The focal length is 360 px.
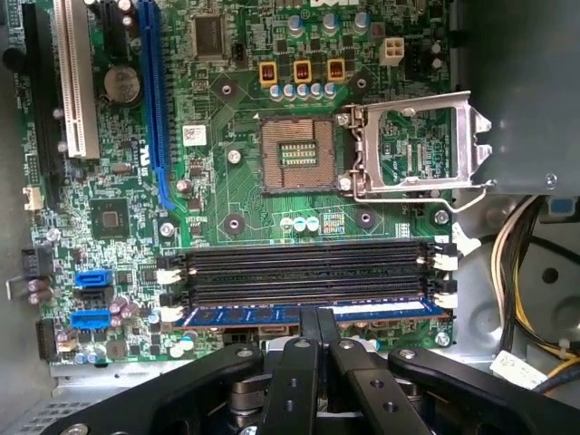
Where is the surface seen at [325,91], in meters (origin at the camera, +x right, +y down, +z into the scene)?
(0.019, -0.070, 0.190)

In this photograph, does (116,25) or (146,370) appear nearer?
(116,25)

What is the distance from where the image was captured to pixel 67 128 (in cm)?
18.7

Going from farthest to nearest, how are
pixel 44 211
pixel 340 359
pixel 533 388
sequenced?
pixel 44 211
pixel 533 388
pixel 340 359

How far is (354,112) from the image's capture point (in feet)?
0.640

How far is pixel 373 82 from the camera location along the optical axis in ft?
0.648

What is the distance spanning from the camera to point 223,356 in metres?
0.106

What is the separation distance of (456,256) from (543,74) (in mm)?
91

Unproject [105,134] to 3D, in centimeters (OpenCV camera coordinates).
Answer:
(-10.5, -4.9, 20.2)

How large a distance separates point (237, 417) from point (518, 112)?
0.162 m

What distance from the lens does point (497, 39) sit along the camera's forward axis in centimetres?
16.8

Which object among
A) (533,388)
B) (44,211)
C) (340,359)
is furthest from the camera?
(44,211)

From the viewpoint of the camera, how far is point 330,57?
19.7 centimetres

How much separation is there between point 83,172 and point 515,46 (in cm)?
22.7

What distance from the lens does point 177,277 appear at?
0.193 meters

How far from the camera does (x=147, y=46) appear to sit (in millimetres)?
190

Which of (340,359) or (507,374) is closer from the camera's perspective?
(340,359)

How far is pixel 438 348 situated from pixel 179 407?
0.173 metres

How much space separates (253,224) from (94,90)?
0.115m

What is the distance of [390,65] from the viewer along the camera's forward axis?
0.197 meters

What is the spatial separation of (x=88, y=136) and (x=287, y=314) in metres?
0.143

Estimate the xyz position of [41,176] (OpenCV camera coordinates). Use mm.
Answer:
(-144, -26, 204)

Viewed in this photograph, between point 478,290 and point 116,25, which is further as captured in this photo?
point 478,290
